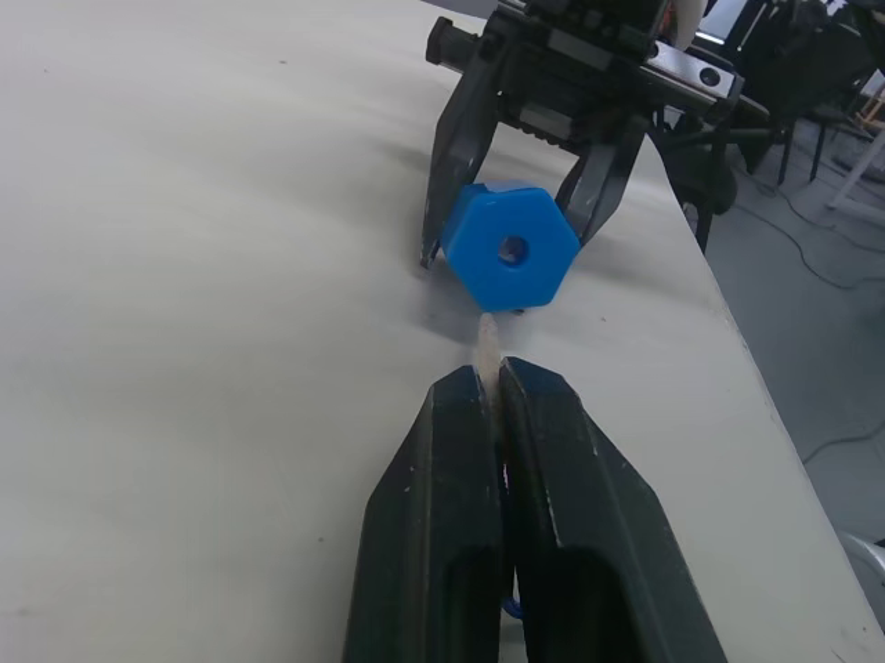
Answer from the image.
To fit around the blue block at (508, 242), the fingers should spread 1 in.
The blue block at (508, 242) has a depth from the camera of 6 in.
